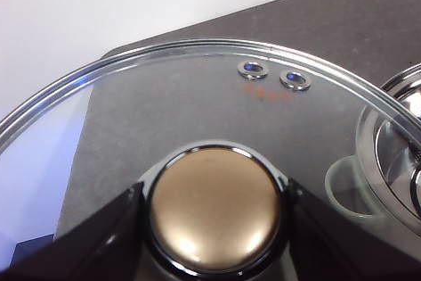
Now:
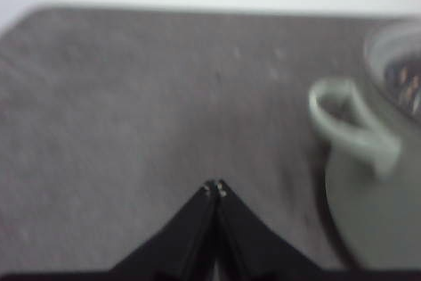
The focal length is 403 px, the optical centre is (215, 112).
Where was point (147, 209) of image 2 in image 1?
hidden
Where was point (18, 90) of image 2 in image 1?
[126, 158]
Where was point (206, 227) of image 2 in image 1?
on the gripper
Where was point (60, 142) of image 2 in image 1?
hidden
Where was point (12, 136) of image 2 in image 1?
hidden
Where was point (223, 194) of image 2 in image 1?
on the gripper
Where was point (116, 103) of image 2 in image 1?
hidden
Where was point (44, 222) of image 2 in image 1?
hidden
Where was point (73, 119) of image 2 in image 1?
hidden
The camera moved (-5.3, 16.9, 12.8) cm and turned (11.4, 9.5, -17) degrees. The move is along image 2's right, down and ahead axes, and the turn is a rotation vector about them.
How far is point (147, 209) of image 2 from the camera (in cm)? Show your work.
In image 1: hidden, so can't triangulate
Estimated depth: about 33.5 cm
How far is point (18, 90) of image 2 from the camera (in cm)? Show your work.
In image 1: (126, 158)
Lens distortion: small
Corrected for the turn = (126, 158) rotated by (-11.4, -9.5, 17) degrees = (25, 204)
Shift in y = 204 - 90 = 114 px
Pixels from centre = 204 - 112 = 92 px
Depth = (focal length * move down - pixels from centre * move ahead) / shift = (403 * 16.9 - 92 * 12.8) / 114 = (6810.7 - 1177.6) / 114 = 5633.1 / 114 = 49.4 cm
